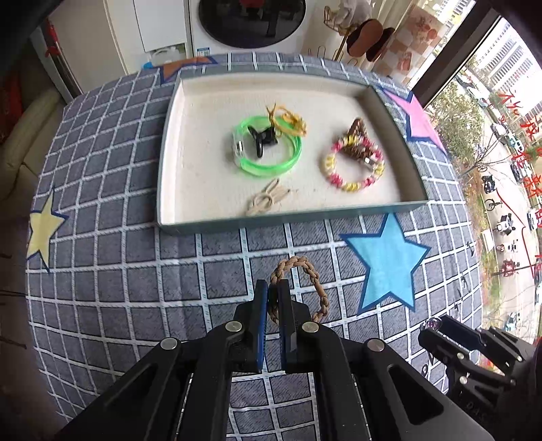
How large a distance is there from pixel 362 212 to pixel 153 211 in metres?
0.220

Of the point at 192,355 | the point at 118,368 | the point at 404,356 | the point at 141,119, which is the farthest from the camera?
the point at 141,119

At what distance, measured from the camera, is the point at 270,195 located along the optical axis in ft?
0.680

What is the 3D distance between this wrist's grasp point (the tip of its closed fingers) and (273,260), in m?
0.067

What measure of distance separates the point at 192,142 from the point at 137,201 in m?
0.093

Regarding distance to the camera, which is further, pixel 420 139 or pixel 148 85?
pixel 420 139

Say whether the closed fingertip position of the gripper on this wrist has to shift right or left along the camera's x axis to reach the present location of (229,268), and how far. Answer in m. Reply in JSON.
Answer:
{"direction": "left", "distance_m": 0.041}

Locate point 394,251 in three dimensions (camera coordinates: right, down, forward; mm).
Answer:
(144, 23, 218)

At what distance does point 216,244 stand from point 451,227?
344 mm

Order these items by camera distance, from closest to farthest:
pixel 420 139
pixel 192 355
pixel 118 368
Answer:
pixel 192 355, pixel 118 368, pixel 420 139

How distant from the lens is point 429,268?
0.220m

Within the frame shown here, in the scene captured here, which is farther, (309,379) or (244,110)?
(244,110)

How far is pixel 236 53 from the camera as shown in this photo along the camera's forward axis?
0.272m

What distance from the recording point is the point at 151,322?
16.5 centimetres

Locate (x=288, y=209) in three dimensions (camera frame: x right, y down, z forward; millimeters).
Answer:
(16, -23, 210)

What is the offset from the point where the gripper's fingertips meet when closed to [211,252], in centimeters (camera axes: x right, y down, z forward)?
(-5.8, -1.5, 6.1)

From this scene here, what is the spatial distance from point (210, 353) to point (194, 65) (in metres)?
0.398

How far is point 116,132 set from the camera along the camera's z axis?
0.211 meters

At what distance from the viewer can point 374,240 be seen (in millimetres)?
218

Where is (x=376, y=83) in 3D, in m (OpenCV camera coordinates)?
(0.211, -0.304, 0.311)

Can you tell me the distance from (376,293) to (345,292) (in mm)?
40

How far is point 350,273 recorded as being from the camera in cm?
20.4

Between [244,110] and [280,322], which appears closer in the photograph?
[280,322]

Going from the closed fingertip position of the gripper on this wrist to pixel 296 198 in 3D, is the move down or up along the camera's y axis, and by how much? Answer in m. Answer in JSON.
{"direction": "up", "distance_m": 0.069}

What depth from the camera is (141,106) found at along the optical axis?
0.227m

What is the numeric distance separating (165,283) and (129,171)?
0.466 feet

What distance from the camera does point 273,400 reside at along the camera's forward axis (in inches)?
6.28
